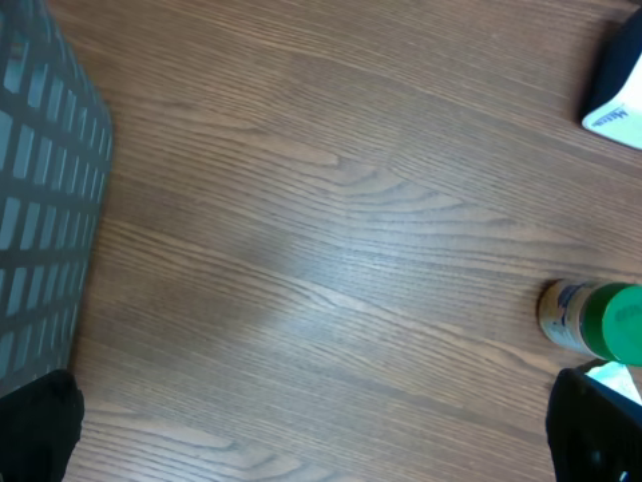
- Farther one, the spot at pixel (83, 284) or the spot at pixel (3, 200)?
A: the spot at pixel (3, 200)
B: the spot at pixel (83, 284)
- B
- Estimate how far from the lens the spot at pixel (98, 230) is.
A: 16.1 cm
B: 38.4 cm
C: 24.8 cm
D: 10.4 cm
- B
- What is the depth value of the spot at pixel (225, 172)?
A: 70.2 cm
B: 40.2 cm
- B
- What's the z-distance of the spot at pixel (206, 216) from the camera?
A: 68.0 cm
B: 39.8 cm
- B
